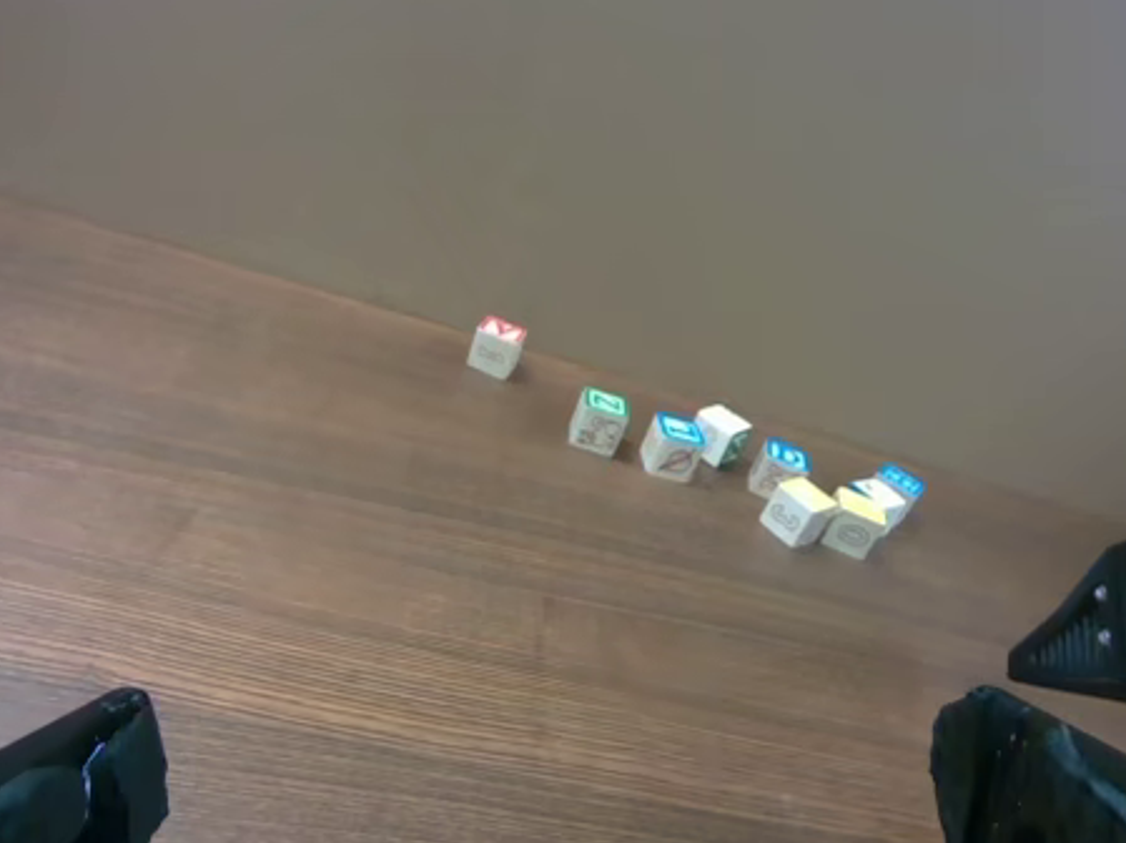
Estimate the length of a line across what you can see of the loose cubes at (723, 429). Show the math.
Real size ≈ 4.5 cm
Edges: (723, 405), (723, 467)
Size in the image = 467 - 405 = 62 px
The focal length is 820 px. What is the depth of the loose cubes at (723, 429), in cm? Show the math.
Depth = focal length * real size / size in the image = 820 * 4.5 / 62 = 59.5 cm
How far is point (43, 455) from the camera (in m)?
0.357
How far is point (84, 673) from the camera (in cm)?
27.3
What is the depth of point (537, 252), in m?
0.597
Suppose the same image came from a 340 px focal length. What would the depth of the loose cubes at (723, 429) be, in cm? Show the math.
Depth = focal length * real size / size in the image = 340 * 4.5 / 62 = 24.7 cm
